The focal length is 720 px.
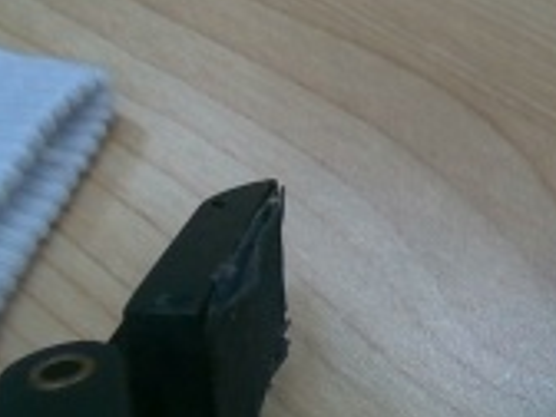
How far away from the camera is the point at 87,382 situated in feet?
0.220

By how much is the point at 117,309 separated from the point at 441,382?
5.4 centimetres

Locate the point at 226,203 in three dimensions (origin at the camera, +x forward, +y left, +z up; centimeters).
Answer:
(9.1, 0.6, 0.1)

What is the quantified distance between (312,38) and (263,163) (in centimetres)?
2.8

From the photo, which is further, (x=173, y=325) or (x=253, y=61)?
(x=253, y=61)

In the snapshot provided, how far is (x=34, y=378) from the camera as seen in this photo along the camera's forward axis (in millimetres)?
68

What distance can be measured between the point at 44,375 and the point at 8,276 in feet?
0.209

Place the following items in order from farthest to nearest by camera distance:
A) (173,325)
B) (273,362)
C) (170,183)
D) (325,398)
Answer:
(170,183) > (325,398) > (273,362) > (173,325)

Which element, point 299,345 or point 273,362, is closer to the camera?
point 273,362

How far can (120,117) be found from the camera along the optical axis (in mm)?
141

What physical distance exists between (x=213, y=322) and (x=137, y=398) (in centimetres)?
1.0

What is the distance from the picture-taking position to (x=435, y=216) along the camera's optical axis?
4.77 inches

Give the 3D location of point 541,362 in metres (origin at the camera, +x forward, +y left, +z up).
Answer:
(0.108, -0.041, -0.024)

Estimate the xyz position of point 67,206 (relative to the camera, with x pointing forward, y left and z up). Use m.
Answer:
(0.136, 0.036, 0.000)

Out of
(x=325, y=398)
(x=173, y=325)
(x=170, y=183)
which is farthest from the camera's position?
(x=170, y=183)

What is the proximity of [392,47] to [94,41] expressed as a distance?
59 millimetres

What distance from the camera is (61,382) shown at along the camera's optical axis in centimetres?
6.8

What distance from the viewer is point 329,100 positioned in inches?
5.29

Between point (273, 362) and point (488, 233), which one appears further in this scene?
point (488, 233)

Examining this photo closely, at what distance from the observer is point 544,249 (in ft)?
0.377

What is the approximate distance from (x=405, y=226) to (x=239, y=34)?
5.3 centimetres

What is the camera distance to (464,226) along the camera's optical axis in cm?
11.9

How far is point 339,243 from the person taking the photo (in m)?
0.123
